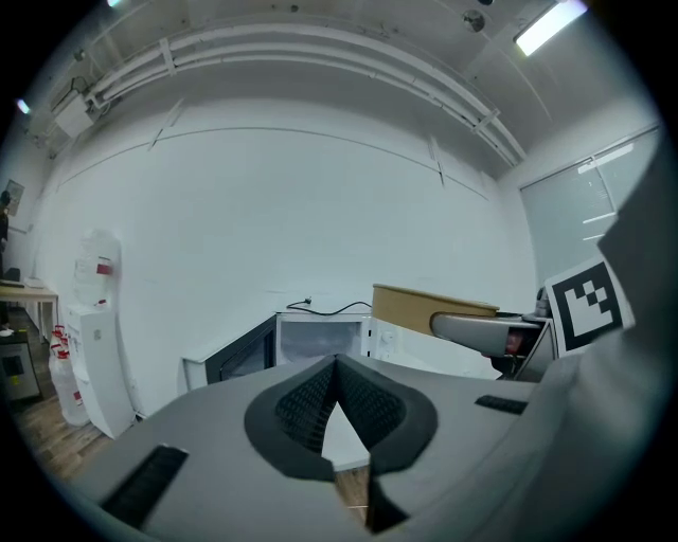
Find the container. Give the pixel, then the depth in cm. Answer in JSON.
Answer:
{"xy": [424, 310], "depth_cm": 16.2}

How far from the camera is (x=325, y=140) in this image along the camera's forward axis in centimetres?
102.3

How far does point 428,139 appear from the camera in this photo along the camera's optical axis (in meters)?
1.38

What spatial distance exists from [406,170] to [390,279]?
0.95m

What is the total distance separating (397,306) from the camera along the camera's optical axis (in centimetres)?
19.1

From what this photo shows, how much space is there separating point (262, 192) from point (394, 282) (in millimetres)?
1007

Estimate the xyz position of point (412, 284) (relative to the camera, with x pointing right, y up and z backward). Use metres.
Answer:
(0.491, -0.092, -1.031)

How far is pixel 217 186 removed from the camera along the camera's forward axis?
798 mm

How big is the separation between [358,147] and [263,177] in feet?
2.53

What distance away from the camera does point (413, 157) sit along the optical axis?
4.020ft

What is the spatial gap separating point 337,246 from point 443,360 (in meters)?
1.18

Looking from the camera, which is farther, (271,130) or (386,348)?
(271,130)

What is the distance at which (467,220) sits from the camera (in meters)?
1.30

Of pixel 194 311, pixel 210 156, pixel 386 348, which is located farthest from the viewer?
pixel 210 156

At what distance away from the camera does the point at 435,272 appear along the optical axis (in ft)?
3.62

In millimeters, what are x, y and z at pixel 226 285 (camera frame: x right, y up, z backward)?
(-618, -79, -759)

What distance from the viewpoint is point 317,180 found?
0.96 meters

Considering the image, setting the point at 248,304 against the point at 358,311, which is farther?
the point at 248,304

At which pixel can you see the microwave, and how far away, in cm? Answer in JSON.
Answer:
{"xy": [317, 342], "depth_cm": 77.6}
